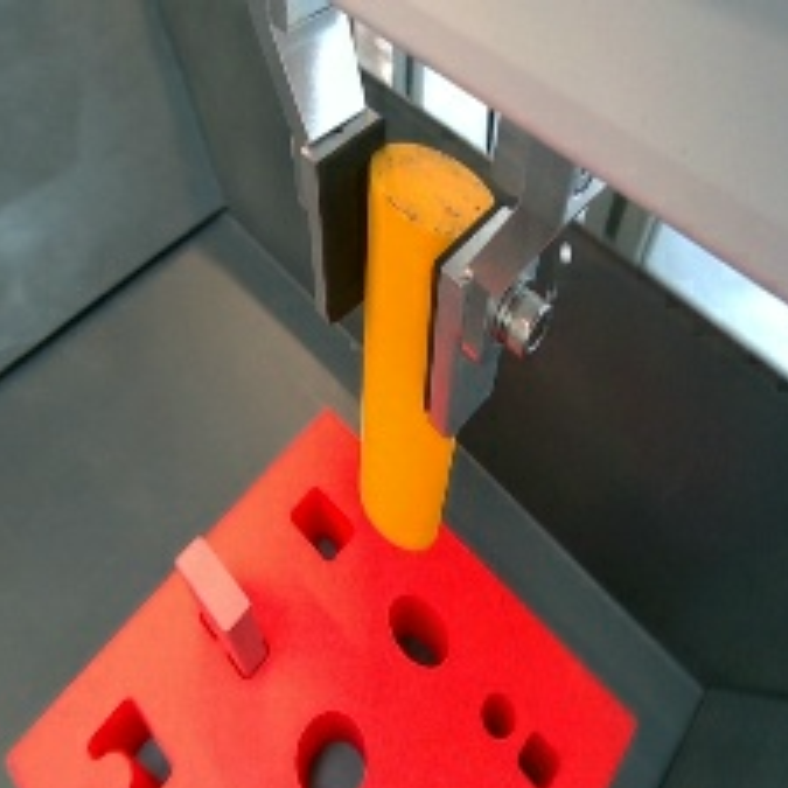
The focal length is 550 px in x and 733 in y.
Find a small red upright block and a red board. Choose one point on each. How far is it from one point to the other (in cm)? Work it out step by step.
Small red upright block: at (229, 607), depth ≈ 25.5 cm
Red board: at (271, 754), depth ≈ 27.6 cm
Difference in the image plane ≈ 6.3 cm
Depth difference = 27.6 - 25.5 = 2.1 cm
Total distance = √(difference in the image plane² + depth difference²) = √(6.3² + 2.1²) = 6.6 cm
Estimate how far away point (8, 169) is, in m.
0.442
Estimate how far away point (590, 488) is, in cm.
35.0
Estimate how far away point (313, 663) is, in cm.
29.5
